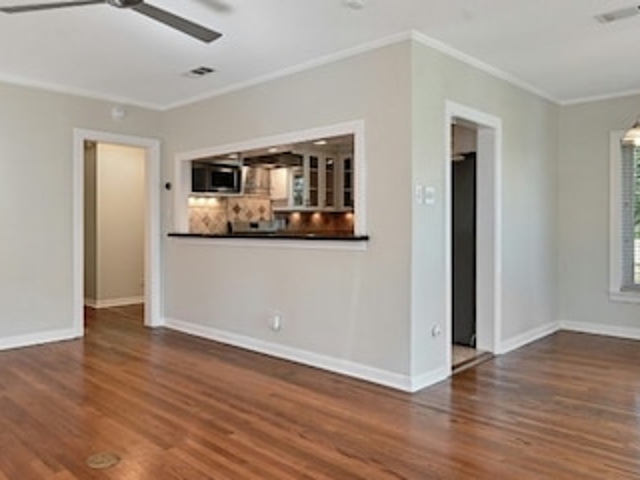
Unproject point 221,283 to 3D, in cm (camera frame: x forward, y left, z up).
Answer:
(560, 109, -45)

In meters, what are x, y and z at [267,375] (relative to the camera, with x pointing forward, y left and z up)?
(4.42, 0.47, -1.11)

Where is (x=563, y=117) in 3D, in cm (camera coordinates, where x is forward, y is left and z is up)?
(662, -279, 147)

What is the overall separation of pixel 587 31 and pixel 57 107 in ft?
15.9

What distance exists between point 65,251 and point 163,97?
79.9 inches

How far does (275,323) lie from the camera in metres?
5.04

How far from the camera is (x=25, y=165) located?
5.00 metres

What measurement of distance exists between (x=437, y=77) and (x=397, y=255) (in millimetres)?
1476

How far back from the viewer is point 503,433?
342 cm

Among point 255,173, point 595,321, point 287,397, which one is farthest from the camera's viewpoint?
point 255,173

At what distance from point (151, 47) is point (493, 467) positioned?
3.75m

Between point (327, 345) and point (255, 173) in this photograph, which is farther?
point (255, 173)

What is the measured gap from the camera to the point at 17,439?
2.93 metres

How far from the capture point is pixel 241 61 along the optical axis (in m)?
4.61

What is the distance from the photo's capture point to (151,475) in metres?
2.62

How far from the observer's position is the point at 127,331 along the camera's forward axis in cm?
593

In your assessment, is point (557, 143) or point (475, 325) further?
point (557, 143)

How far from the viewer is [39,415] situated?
3300 millimetres

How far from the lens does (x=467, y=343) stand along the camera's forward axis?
5.61 metres

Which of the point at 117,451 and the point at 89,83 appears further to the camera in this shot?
the point at 89,83

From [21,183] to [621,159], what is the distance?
6.43 metres

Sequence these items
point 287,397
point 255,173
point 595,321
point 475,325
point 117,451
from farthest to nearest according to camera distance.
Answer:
point 255,173 > point 595,321 > point 475,325 > point 287,397 > point 117,451

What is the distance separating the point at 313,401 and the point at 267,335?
142 cm
